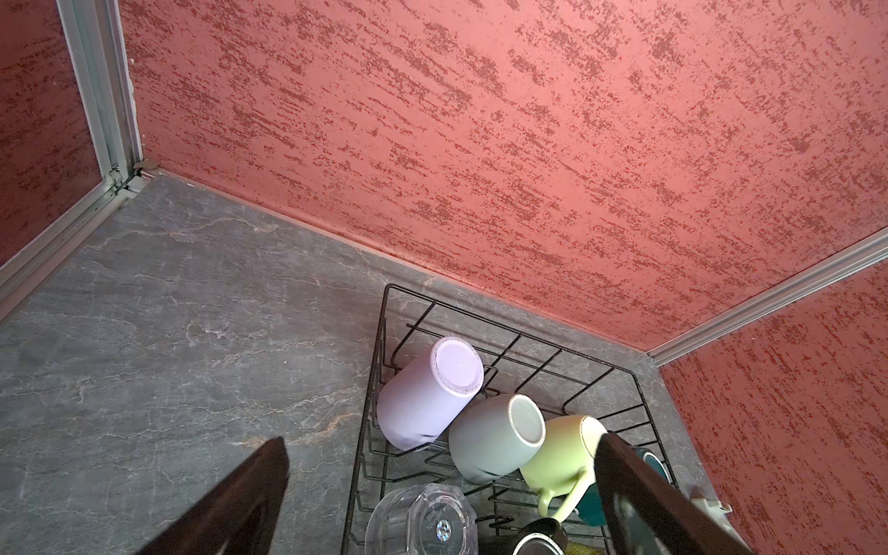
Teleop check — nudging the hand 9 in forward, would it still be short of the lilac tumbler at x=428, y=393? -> Nope.
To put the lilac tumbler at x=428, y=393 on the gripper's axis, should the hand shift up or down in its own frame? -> Down.
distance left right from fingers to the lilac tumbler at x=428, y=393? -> Left by 0.5 in.
